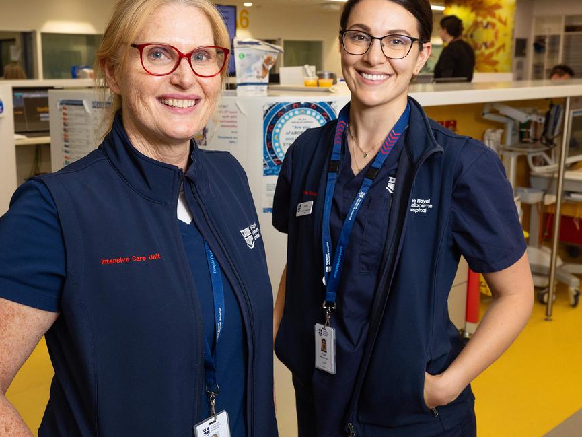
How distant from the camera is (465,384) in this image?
155cm

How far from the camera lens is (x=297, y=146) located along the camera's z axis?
6.09 ft

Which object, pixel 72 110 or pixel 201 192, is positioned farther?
pixel 72 110

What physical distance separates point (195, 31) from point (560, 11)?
1593 cm

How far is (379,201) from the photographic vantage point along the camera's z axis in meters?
1.54

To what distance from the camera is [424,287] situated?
150 centimetres

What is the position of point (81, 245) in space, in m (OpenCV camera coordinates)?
(-0.33, 0.04, 1.03)

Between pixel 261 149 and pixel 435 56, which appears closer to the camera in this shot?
pixel 261 149

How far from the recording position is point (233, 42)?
113 inches

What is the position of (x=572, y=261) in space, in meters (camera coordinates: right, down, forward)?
(2.49, 0.38, 5.96)

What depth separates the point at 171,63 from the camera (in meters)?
1.18

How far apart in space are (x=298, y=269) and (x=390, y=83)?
20.1 inches

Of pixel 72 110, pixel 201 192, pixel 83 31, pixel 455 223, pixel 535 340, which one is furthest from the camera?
pixel 83 31

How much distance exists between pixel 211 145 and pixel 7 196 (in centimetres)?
310

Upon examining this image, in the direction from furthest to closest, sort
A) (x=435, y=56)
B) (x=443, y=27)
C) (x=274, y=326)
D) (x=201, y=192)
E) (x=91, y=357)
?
(x=435, y=56), (x=443, y=27), (x=274, y=326), (x=201, y=192), (x=91, y=357)

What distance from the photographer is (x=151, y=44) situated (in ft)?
3.77

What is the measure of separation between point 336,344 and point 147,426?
57 cm

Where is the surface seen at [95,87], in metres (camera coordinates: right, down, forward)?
(-0.40, -0.27, 1.36)

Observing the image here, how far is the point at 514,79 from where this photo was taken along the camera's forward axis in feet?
49.5

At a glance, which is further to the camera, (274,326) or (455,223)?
(274,326)

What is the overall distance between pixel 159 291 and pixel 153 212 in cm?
14

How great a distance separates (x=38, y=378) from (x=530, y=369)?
2788mm

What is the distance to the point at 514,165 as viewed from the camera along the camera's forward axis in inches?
180
